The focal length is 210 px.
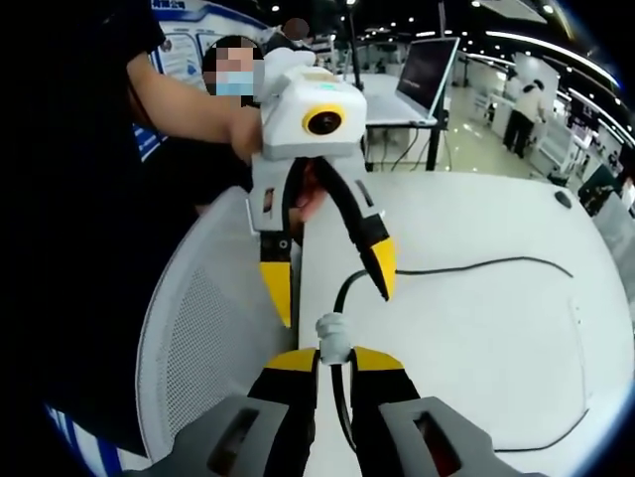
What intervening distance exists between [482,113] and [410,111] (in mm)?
4365

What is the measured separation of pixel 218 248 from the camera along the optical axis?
25.6cm

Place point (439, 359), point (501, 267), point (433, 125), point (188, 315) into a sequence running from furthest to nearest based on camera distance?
point (433, 125) → point (501, 267) → point (439, 359) → point (188, 315)

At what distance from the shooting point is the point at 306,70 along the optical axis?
0.106m

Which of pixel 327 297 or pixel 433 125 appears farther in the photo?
pixel 433 125

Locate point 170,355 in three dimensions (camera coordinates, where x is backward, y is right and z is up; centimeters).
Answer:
(-15.7, -16.9, -11.7)

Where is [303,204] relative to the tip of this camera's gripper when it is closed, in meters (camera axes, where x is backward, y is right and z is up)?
(-0.085, -0.028, 0.105)

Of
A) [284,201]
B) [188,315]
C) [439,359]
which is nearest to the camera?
[284,201]

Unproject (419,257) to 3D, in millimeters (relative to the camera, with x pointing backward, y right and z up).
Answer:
(-345, 162, -19)

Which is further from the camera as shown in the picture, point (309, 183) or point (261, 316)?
point (261, 316)

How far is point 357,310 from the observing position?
30.1 centimetres

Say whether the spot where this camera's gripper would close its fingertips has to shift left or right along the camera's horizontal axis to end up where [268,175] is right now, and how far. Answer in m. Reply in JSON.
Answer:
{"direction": "left", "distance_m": 0.049}

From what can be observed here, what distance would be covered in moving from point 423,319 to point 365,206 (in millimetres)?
212

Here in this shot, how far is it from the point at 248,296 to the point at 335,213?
9.83 inches

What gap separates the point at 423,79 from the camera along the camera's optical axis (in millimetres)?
385

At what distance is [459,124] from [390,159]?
7.643 feet

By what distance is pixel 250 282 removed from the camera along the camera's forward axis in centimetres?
28.6

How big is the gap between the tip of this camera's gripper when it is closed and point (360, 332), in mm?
171

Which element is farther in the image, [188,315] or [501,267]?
[501,267]

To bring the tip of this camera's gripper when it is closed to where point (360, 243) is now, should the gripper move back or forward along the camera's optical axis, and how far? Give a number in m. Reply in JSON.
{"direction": "forward", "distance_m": 0.040}

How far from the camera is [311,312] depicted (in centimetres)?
30.7

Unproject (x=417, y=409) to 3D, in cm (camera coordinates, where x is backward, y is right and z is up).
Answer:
(-4.6, 2.8, -5.0)

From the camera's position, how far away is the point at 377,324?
28.3cm

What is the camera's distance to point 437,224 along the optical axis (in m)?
0.389

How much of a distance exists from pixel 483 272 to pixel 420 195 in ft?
0.759

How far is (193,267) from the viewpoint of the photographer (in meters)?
0.224

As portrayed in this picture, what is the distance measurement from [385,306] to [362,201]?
0.193 meters
